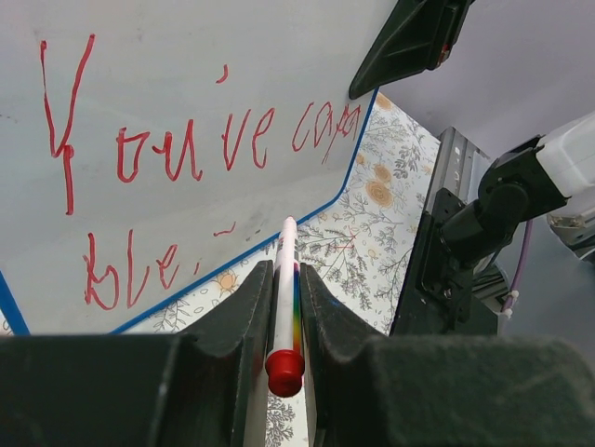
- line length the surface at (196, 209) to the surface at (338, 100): 14.0 cm
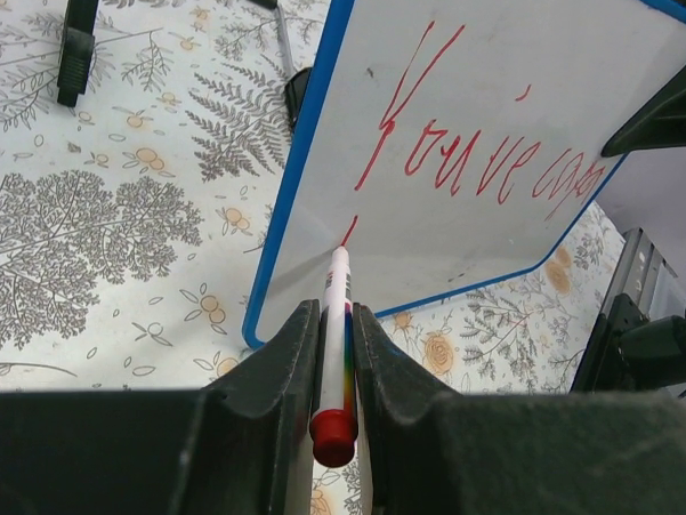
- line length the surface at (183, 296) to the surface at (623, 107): 29.8 cm
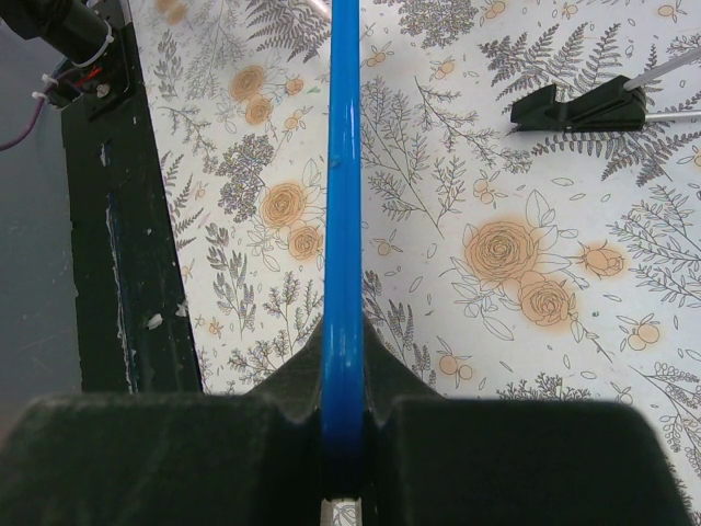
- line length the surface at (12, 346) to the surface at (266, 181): 31.5 cm
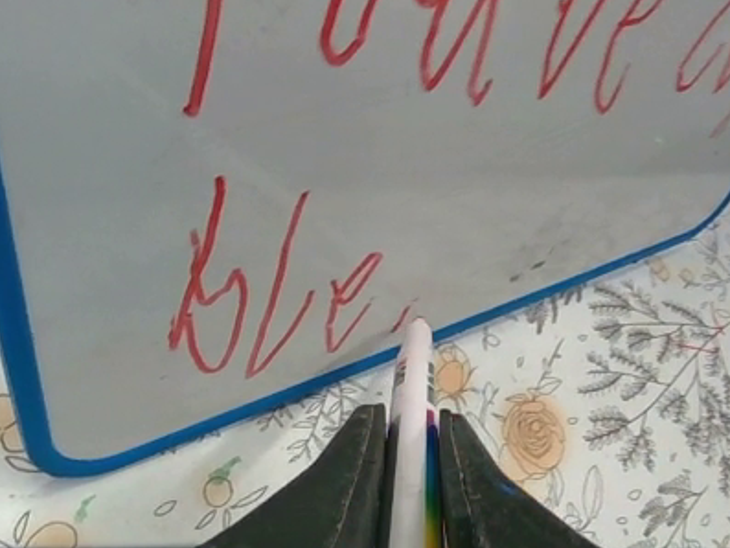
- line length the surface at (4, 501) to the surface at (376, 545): 11.8 cm
